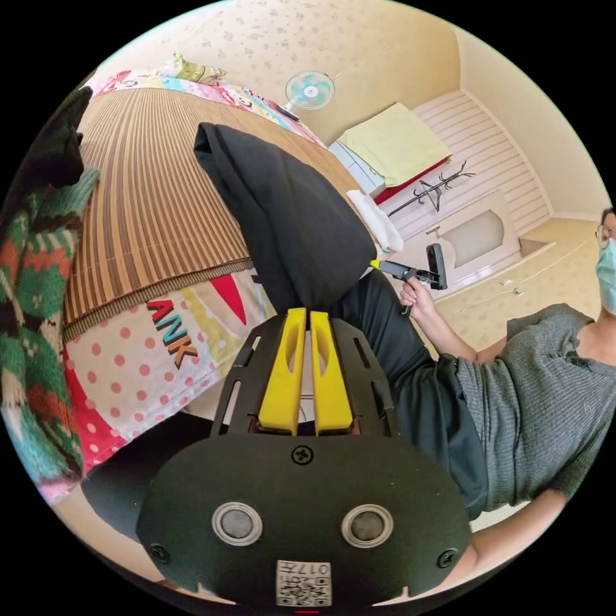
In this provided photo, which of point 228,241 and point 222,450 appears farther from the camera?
point 228,241

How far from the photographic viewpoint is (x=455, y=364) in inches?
12.30

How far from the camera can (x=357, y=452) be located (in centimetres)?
4.6

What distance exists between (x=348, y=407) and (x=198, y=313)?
172mm

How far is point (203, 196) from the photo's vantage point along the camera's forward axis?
0.704 ft

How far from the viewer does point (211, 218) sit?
0.212 meters

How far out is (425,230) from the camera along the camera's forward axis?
7.180ft

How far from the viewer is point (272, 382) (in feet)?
0.246

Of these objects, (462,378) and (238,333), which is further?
(462,378)

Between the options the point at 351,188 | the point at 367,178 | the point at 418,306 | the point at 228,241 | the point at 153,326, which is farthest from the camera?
the point at 367,178

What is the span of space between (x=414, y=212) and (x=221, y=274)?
301.4 centimetres

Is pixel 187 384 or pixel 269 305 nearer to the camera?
pixel 187 384

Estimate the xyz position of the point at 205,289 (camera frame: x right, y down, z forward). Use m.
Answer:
(-0.116, -0.027, 0.180)

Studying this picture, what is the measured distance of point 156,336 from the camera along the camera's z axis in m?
0.132

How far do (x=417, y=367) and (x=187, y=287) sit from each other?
0.576 metres

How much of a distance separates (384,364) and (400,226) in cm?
272.9

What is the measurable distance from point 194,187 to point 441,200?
3.036 metres

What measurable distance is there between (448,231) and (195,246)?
303.1 centimetres

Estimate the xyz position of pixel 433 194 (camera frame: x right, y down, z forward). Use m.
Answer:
(1.793, -1.714, 1.904)

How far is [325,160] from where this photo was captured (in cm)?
89.1

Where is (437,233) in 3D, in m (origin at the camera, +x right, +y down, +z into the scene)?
(1.878, -1.170, 2.094)

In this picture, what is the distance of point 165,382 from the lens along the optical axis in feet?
0.437

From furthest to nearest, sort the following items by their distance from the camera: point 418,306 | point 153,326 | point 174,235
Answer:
point 418,306 → point 174,235 → point 153,326
